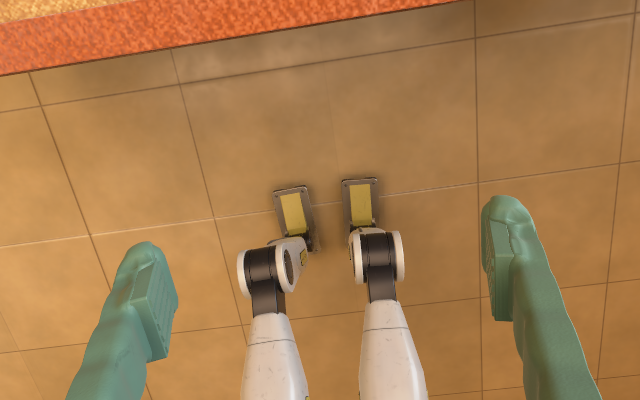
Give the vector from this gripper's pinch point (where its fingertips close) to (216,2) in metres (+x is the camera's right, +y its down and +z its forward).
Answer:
(-0.094, -0.200, 0.210)

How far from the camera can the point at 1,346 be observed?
1500 millimetres

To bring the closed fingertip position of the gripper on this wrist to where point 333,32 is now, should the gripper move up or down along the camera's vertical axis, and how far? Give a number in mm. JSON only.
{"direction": "up", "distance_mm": 459}

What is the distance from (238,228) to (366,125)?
1.639 feet

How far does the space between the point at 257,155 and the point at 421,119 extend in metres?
0.476

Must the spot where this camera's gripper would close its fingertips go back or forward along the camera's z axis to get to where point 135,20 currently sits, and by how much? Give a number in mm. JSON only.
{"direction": "forward", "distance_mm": 216}

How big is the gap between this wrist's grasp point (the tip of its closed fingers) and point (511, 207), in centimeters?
7.4

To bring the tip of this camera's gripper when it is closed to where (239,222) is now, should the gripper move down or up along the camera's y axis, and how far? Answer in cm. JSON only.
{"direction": "down", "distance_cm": 4.7}

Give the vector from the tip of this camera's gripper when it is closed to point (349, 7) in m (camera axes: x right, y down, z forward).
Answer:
(0.025, -0.195, 0.210)

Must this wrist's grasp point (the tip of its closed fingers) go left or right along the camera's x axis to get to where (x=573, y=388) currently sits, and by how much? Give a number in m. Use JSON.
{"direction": "right", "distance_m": 0.049}

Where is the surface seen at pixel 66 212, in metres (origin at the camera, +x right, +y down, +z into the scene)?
(-0.778, 0.038, 1.312)

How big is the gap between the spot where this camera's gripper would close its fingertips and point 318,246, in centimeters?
114.4

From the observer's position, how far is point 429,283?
1382 millimetres

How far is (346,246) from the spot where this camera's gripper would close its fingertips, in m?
1.146

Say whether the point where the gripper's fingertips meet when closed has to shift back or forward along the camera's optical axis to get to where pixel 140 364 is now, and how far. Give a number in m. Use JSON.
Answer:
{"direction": "back", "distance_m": 0.045}

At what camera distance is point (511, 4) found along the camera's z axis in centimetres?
108.6

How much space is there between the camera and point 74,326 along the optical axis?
1.464 metres

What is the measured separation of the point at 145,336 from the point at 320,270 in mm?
1243

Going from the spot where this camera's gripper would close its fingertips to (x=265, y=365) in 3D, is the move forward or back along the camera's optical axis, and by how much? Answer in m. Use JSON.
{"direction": "forward", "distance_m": 0.505}

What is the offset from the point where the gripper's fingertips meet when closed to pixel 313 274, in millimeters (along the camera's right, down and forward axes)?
(-22, 218, 1201)
